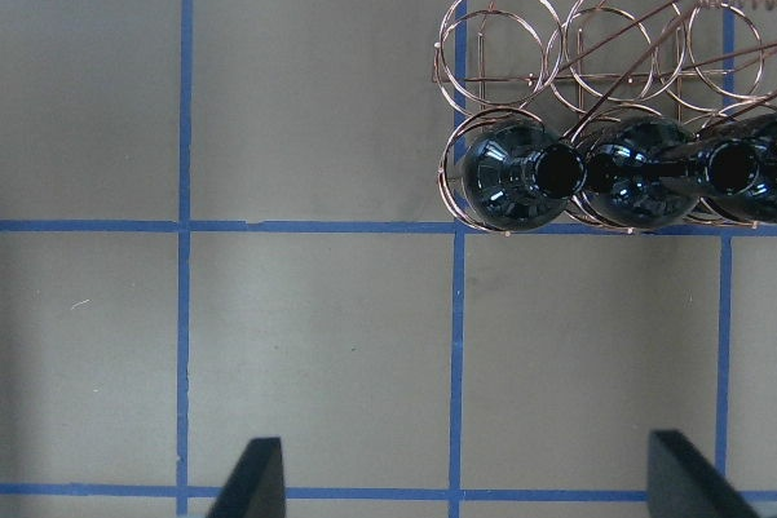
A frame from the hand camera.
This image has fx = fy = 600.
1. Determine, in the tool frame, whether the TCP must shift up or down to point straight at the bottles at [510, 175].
up
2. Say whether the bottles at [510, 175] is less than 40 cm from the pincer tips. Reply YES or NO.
YES
